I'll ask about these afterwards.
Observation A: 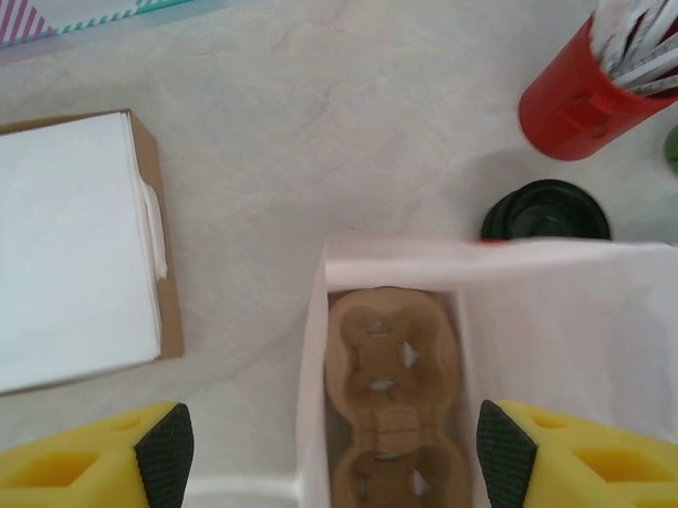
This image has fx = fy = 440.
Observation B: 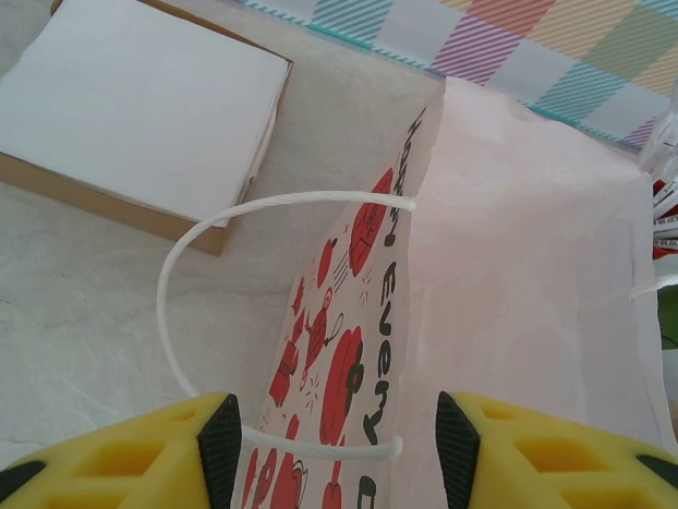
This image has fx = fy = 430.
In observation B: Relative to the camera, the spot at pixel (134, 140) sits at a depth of 13.6 inches.
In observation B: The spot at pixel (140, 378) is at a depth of 13.2 inches.
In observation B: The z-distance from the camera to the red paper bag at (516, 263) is 10.5 inches.
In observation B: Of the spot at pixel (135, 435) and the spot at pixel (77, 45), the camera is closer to the spot at pixel (135, 435).
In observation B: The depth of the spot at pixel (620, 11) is 19.9 inches.
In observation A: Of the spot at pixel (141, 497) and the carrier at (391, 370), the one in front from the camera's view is the spot at pixel (141, 497).
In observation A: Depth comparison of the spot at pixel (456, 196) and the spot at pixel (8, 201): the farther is the spot at pixel (456, 196).
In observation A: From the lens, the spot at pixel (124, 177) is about 13.5 inches away.
